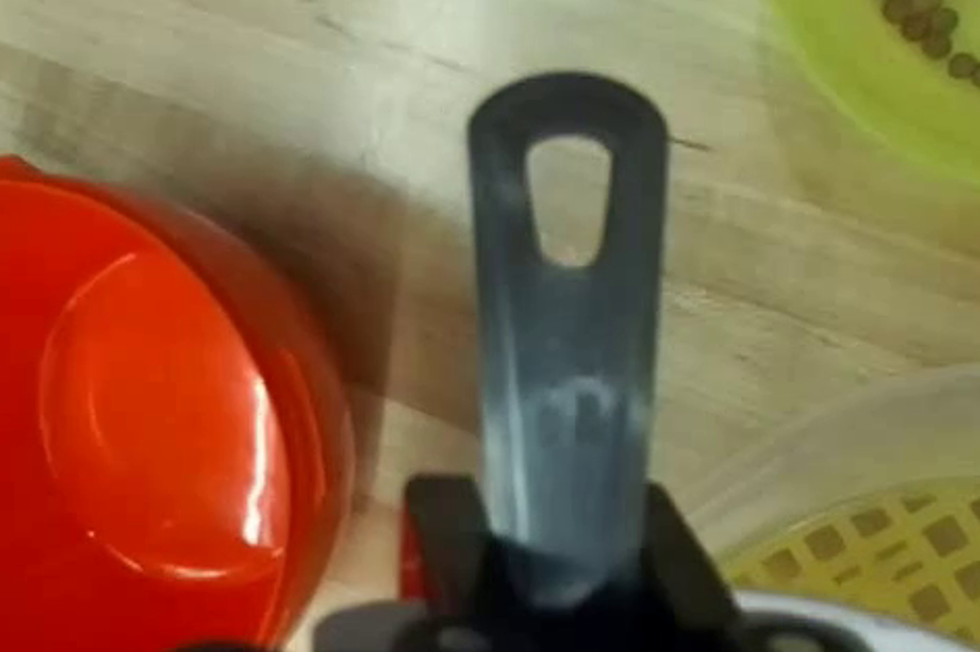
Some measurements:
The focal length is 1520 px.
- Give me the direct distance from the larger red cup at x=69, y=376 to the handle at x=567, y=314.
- Around 29.4 centimetres, point to point.
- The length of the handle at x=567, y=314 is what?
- Maybe 5.0 centimetres.
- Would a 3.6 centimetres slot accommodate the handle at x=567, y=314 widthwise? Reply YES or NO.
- YES
